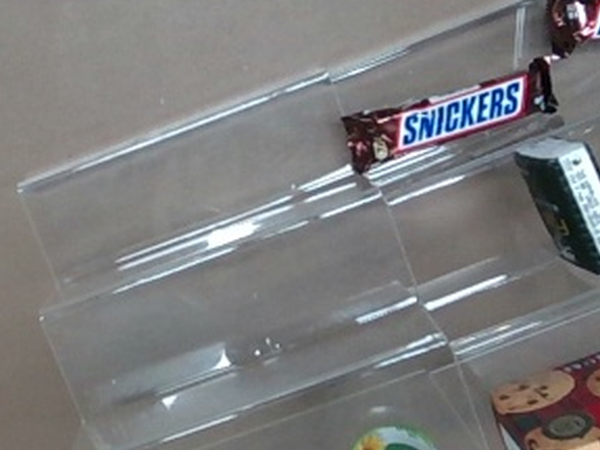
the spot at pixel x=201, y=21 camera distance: 57 centimetres
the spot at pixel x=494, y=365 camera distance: 58 centimetres
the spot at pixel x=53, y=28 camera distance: 56 centimetres
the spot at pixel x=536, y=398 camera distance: 48 centimetres
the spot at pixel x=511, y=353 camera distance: 58 centimetres
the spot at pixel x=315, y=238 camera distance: 57 centimetres
